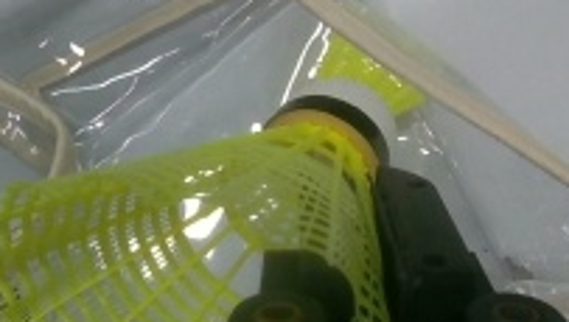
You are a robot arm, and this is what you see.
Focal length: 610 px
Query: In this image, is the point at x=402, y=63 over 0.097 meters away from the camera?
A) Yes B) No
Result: A)
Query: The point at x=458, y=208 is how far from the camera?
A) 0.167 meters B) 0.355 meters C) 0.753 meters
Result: B)
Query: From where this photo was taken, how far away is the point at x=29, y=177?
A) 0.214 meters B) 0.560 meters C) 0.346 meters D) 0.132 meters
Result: C)
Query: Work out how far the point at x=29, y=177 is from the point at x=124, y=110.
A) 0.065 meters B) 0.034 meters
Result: A)
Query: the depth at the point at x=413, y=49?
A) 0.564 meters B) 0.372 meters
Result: B)
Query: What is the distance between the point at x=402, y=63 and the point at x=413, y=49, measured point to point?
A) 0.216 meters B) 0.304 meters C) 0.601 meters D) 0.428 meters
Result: A)
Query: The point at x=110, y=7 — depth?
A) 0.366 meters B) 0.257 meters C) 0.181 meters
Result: A)
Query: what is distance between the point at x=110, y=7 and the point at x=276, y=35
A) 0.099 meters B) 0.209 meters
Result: A)
